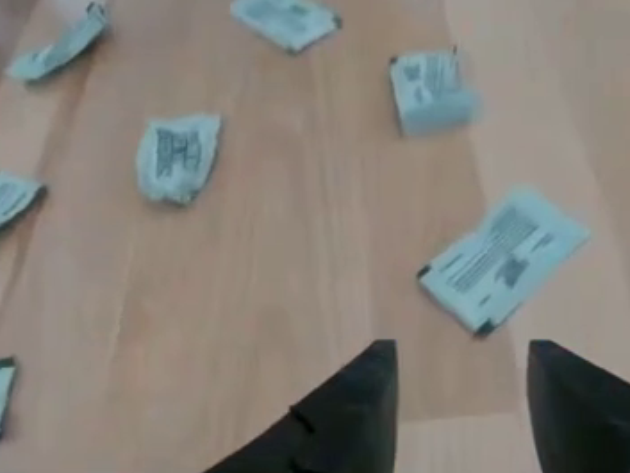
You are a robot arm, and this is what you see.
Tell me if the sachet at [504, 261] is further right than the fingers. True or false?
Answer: true
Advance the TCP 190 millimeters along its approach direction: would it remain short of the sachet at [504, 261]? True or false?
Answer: false
